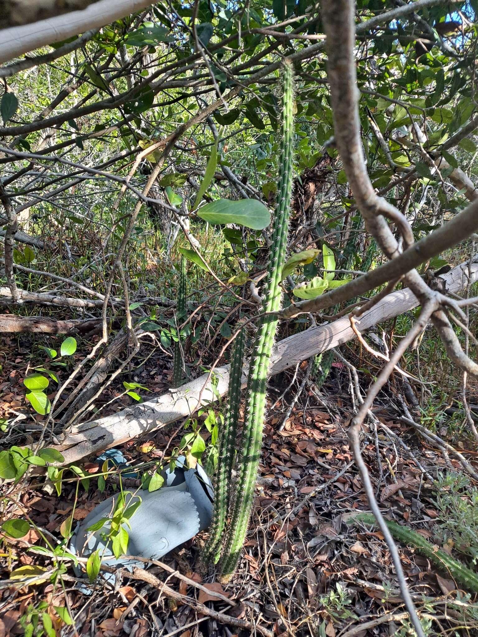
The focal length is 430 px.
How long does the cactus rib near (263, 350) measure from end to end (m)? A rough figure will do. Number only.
1.15
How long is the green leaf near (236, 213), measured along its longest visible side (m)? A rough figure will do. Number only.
0.10
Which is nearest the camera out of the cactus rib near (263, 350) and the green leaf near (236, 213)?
green leaf
